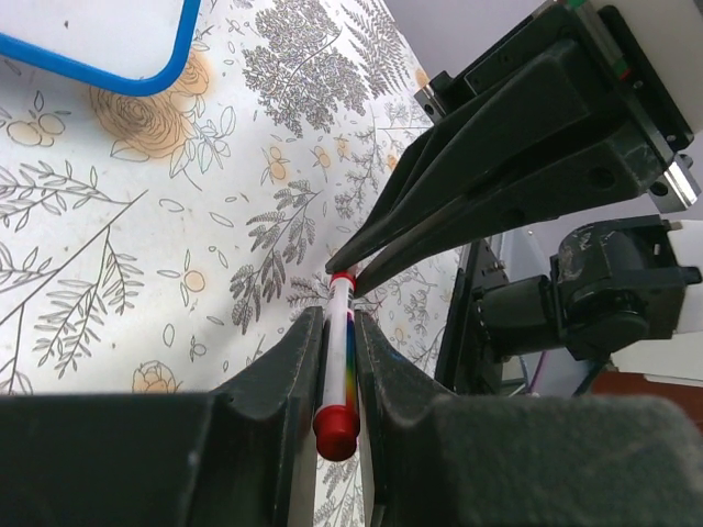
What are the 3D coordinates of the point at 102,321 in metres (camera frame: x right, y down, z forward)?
(-0.082, 0.018, 0.145)

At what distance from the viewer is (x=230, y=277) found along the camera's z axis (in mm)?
192

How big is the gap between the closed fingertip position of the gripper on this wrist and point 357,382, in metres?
0.043

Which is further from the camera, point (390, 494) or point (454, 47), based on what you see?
point (454, 47)

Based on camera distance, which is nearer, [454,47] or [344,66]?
[344,66]

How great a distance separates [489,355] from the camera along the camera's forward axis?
356 mm

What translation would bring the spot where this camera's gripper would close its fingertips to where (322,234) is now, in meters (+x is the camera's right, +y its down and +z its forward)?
(-0.011, -0.037, 0.103)

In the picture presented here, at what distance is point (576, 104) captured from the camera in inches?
4.77

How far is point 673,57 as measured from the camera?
117 mm

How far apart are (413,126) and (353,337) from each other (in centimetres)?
32.7

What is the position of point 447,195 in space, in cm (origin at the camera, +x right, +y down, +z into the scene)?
(3.9, -2.7, 16.0)

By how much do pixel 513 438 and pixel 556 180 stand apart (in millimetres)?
127

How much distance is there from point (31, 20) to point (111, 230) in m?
0.067

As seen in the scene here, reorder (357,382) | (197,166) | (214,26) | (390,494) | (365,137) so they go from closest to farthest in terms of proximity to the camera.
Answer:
(390,494)
(357,382)
(197,166)
(214,26)
(365,137)

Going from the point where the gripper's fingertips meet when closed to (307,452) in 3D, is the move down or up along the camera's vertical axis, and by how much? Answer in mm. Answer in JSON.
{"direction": "down", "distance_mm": 18}

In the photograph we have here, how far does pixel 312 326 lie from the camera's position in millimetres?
121

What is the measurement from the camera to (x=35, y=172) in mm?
143

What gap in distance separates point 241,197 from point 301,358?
134 mm

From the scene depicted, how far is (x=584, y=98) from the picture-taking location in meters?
0.121

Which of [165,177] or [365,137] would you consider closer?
[165,177]

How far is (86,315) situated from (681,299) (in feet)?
1.046

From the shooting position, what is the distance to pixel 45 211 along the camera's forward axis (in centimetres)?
14.2

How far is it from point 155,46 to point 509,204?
13.8 cm

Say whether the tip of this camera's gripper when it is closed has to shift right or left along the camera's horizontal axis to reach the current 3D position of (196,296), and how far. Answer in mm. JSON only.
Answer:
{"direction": "left", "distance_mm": 59}

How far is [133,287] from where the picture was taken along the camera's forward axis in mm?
157

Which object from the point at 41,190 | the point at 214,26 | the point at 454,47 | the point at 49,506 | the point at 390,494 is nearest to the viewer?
the point at 49,506

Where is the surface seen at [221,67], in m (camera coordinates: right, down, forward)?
(-0.065, -0.107, 0.229)
